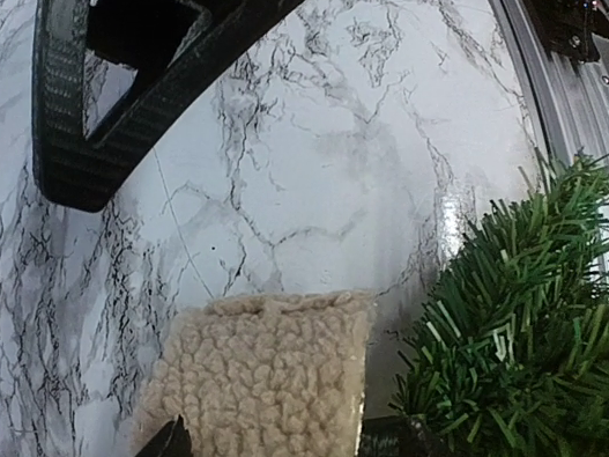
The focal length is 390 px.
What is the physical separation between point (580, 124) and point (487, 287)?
217 millimetres

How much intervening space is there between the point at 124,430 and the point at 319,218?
157mm

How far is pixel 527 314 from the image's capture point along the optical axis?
13.0 cm

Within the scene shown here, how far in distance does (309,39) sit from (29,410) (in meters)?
0.31

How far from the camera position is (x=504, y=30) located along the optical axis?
28.5 cm

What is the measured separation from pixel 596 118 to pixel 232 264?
0.31 m

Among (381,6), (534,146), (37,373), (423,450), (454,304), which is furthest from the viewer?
(381,6)

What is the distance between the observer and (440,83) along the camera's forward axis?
255mm

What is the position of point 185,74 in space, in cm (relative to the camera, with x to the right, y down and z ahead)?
(-2.6, -3.5, 8.0)

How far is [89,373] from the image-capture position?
0.18m

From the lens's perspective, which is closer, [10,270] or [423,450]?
[423,450]

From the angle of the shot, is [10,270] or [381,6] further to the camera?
[381,6]

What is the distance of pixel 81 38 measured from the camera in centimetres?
6.5

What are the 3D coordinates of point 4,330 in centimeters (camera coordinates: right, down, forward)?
(-18.3, 6.1, 18.3)

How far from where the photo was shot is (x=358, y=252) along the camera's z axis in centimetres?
20.9

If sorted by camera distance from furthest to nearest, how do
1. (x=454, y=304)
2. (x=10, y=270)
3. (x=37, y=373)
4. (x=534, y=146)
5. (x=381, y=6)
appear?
(x=381, y=6) → (x=534, y=146) → (x=10, y=270) → (x=37, y=373) → (x=454, y=304)

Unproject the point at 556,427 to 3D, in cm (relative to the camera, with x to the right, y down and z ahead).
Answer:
(8.8, 6.7, 10.3)

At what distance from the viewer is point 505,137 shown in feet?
0.79

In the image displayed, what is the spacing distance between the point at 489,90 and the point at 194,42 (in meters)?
0.24

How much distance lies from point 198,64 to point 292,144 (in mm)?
152

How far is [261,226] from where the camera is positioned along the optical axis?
0.21 metres

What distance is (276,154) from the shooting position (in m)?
0.23

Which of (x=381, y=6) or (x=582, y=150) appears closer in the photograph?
(x=582, y=150)
